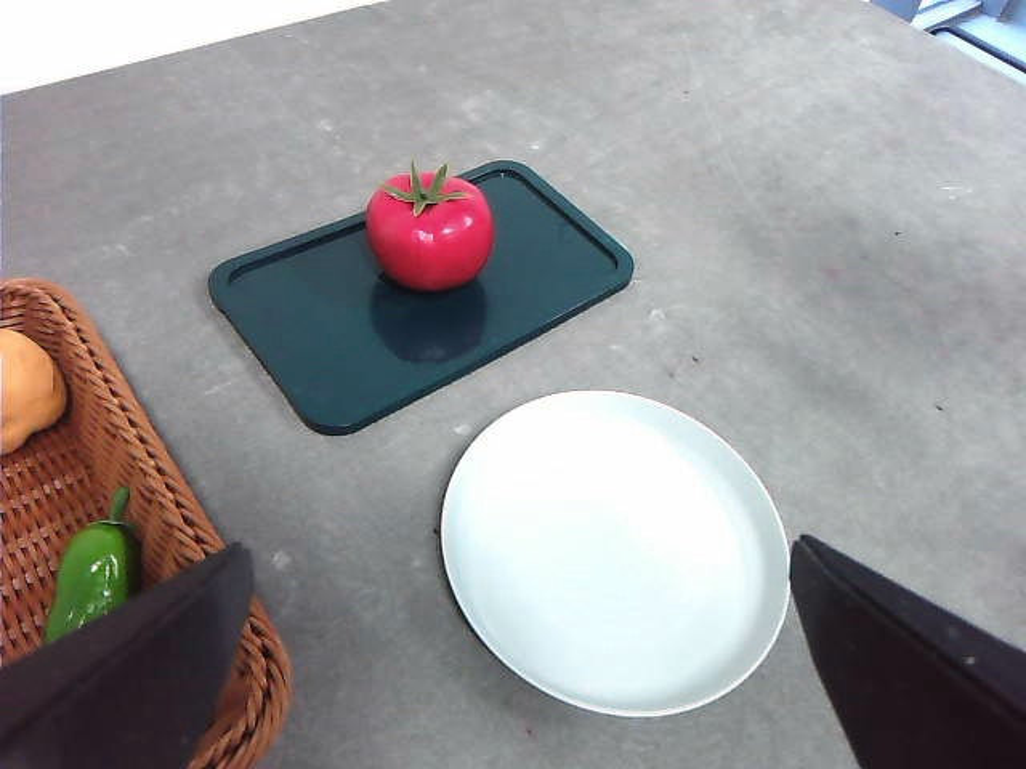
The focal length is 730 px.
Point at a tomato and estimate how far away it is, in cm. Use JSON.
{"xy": [428, 220], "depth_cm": 46.7}
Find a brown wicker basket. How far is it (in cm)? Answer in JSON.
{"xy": [105, 447], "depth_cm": 36.1}
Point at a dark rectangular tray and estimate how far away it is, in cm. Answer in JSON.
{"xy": [355, 345], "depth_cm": 46.8}
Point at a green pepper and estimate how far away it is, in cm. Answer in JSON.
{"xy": [101, 564], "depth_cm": 32.3}
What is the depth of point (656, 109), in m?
0.70
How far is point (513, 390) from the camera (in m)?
0.46
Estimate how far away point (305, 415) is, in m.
0.42
